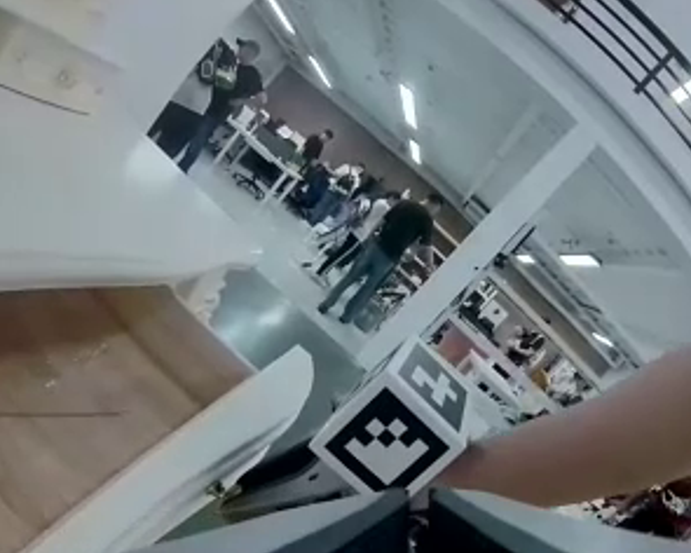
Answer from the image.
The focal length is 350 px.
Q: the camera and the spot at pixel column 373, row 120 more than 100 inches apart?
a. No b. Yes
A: b
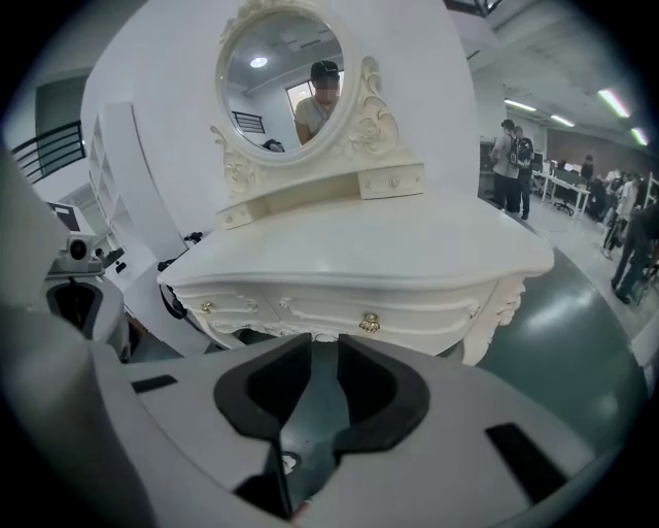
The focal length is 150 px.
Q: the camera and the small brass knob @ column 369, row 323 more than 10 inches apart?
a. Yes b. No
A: b
